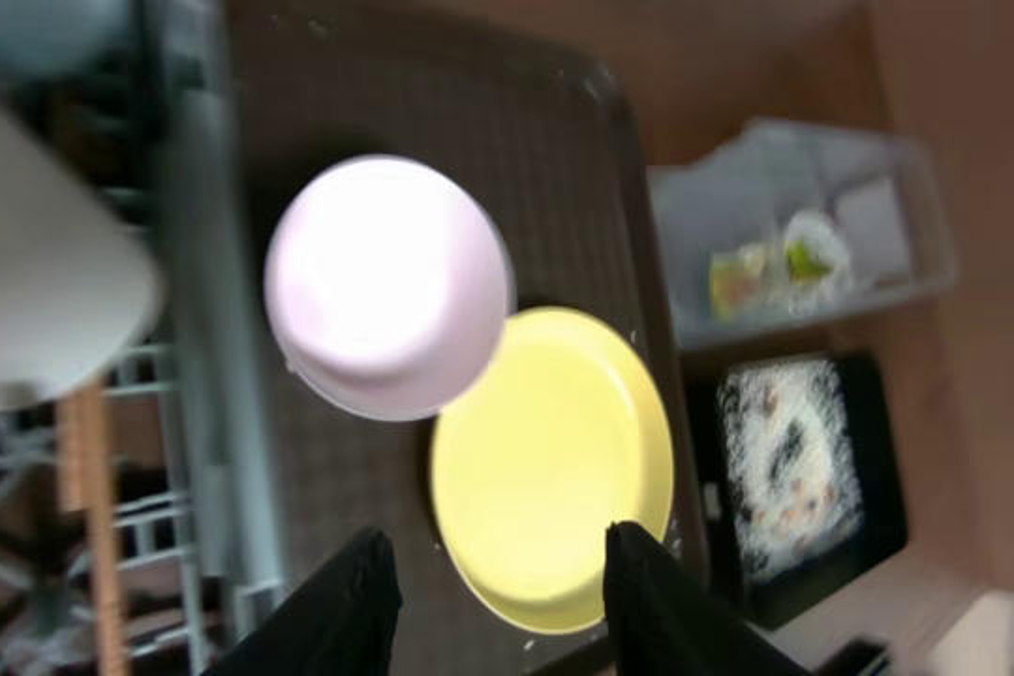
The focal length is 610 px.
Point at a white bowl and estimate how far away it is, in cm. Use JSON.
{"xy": [385, 273], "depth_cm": 32.5}
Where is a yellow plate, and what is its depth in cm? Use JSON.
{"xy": [553, 440], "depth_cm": 37.7}
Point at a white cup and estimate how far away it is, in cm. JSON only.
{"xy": [23, 282], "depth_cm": 17.2}
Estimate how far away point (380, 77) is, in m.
0.347
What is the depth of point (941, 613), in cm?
66.3
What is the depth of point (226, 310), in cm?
19.0
